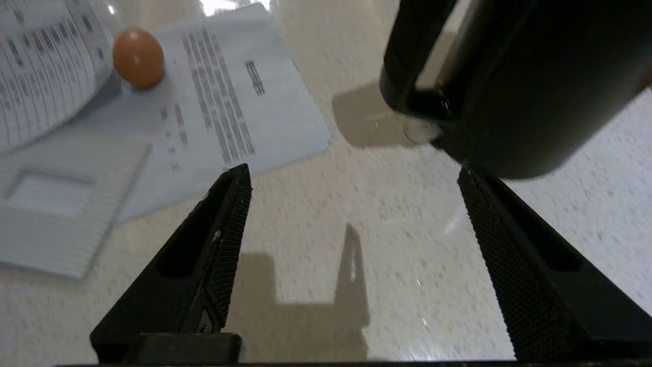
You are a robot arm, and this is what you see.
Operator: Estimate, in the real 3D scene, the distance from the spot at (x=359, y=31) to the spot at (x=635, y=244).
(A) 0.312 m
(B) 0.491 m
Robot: (A)
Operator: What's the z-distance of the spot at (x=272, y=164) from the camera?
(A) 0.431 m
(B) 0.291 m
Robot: (B)
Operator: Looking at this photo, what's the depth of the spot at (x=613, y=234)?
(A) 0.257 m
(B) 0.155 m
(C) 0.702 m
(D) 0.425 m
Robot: (A)
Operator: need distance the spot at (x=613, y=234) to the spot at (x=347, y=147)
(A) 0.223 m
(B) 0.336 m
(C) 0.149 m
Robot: (A)
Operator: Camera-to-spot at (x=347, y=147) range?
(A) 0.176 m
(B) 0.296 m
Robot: (B)
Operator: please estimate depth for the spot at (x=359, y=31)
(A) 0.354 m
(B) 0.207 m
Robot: (A)
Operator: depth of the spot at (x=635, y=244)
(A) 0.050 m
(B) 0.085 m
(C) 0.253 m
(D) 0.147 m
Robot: (C)
